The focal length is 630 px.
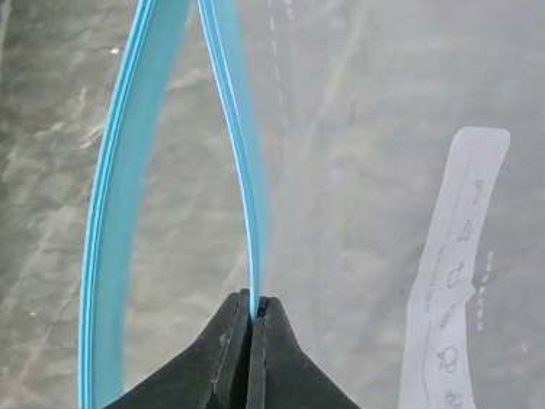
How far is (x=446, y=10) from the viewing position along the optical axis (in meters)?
0.37

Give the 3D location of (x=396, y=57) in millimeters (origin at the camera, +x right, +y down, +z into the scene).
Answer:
(71, -84, 367)

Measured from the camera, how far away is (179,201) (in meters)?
0.35

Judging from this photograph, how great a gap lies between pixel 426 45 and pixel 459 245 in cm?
11.7

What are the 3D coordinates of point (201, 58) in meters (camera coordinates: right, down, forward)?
(-0.042, -0.084, 0.372)

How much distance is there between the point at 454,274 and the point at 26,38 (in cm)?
28.3

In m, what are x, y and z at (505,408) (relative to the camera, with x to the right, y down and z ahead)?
(0.122, 0.107, 0.324)

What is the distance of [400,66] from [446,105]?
3.5 centimetres

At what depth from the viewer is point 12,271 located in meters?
0.35

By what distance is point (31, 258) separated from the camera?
1.146 ft

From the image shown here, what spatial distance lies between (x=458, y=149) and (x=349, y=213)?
0.07 meters

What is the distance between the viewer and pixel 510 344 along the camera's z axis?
13.04 inches

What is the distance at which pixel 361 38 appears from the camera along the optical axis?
14.57 inches

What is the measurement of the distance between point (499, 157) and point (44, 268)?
10.26 inches

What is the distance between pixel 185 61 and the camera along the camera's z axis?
372 mm

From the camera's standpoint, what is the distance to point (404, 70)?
0.36 metres

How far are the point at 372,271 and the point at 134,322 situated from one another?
0.13 metres

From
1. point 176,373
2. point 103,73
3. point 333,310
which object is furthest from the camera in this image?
point 103,73

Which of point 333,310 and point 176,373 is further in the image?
point 333,310

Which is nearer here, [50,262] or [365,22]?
[50,262]

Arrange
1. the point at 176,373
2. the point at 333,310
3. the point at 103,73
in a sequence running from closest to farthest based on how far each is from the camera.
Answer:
the point at 176,373, the point at 333,310, the point at 103,73

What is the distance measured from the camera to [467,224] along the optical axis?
34.6 centimetres
